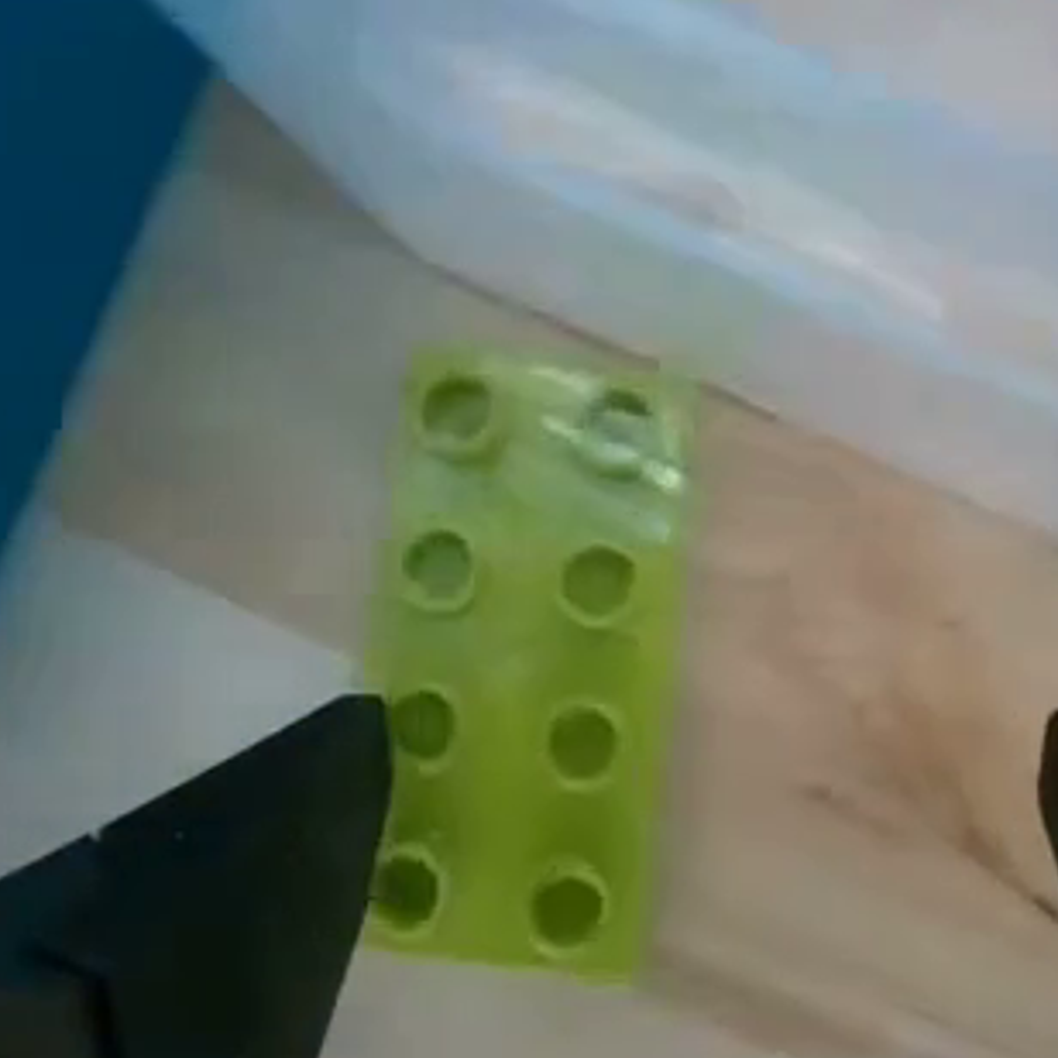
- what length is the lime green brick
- 6.4 centimetres
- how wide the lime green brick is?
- 3.2 centimetres
